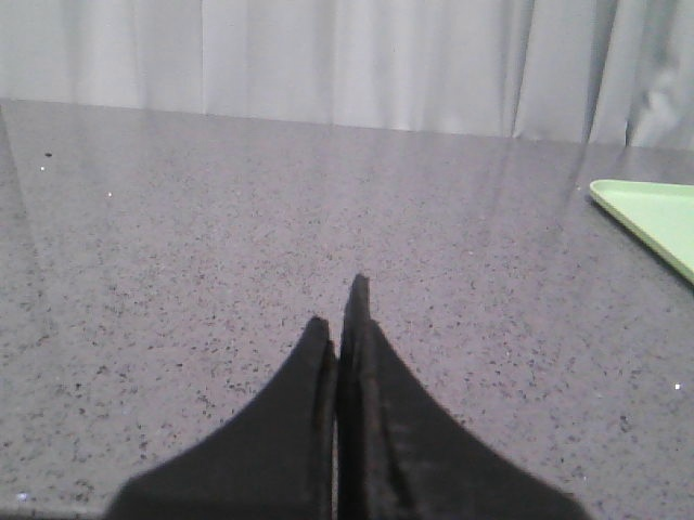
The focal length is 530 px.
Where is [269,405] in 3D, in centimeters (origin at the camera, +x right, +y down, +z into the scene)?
(-1.2, 2.6, 8.1)

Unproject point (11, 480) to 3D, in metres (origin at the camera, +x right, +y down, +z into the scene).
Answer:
(-0.118, 0.086, 0.187)

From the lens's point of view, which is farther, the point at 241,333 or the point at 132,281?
the point at 132,281

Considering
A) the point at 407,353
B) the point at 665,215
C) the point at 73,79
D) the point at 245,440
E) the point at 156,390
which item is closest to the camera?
the point at 245,440

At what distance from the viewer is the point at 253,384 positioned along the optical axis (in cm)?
24.2

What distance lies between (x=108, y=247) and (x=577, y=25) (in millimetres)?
635

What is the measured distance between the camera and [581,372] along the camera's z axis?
0.268 metres

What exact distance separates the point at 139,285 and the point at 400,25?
0.533 metres

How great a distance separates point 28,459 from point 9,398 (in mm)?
41

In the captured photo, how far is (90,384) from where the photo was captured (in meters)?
0.235

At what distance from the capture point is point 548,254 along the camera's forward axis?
1.304ft

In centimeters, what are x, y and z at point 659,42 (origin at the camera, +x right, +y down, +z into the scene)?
(41.8, -25.9, 71.9)

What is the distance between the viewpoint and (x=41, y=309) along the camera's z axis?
28.5cm

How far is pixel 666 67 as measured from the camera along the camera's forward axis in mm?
727

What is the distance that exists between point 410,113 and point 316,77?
0.141 m

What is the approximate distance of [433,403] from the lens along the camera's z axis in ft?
0.277

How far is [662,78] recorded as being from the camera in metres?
0.733

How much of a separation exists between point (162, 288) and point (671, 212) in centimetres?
44.8

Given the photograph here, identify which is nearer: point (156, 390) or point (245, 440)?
point (245, 440)

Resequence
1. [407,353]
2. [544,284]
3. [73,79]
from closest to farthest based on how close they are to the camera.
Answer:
1. [407,353]
2. [544,284]
3. [73,79]

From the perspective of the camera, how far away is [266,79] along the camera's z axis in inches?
29.01

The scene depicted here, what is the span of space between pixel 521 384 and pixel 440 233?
0.590ft
